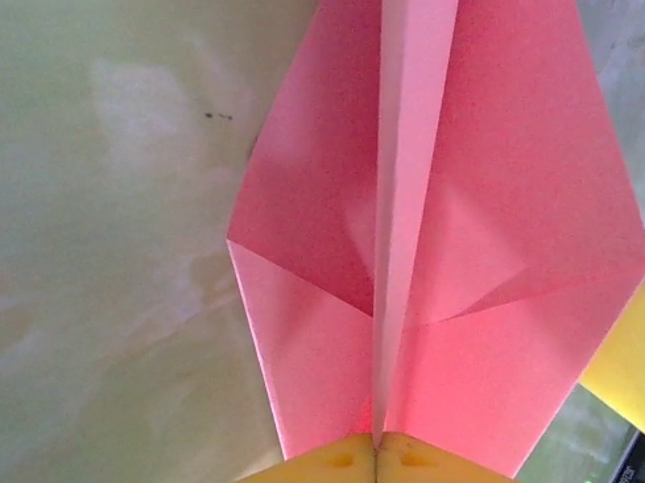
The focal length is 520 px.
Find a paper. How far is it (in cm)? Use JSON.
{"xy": [433, 264], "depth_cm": 9.8}
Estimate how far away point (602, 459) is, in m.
0.317
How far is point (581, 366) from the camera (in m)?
0.097
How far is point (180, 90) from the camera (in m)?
0.071
